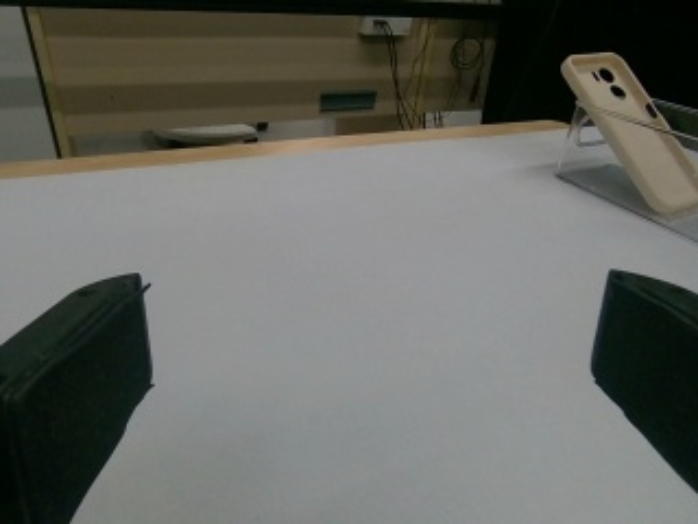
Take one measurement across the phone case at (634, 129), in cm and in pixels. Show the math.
True span ~ 17.3 cm
Opposite edges: (586, 56), (687, 208)
Span in pixels = sqrt((687 - 586)**2 + (208 - 56)**2) = 182 px
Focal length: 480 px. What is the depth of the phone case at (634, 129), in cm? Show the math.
Distance from the camera = focal length * true span / span in pixels = 480 * 17.3 / 182 = 45.6 cm
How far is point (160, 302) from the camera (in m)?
0.263
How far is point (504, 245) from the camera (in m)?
0.344
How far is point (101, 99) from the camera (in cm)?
131.7
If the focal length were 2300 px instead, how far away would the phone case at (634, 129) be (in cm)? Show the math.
Distance from the camera = focal length * true span / span in pixels = 2300 * 17.3 / 182 = 218.6 cm
